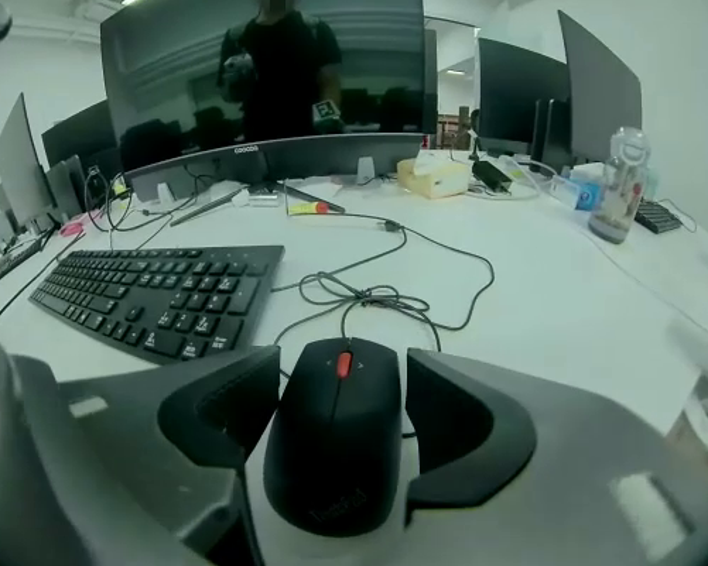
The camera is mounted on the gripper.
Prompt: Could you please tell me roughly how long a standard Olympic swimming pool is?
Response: A standard Olympic swimming pool is 50 metres long.

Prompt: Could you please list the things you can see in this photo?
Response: I can see a mouse, keyboards, monitors, cables, a tissue box, a clear bottle and gripper jaws on a white desk.

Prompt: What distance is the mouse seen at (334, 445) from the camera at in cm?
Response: about 8.1 cm

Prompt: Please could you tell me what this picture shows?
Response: The picture shows a close view from a gripper reaching around a computer mouse at an office desk with monitors and a keyboard.

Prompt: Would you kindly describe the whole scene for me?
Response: A gripper with dark jaws is positioned around a black mouse with a red scroll wheel on a white desk. A black keyboard and a tangled cable lie nearby, with several monitors, a yellowish tissue box and a clear bottle further back. A person's reflection is visible in the dark screen of the large monitor.

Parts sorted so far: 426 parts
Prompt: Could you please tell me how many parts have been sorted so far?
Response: 426 parts

